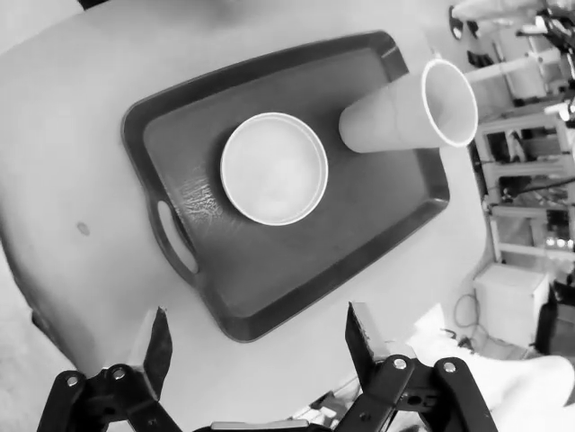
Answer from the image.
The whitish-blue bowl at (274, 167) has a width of eleven centimetres.
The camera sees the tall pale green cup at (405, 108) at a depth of twenty-eight centimetres.
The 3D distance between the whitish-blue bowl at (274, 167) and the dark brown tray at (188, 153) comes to ten centimetres.
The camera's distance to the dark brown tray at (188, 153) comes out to thirty-four centimetres.
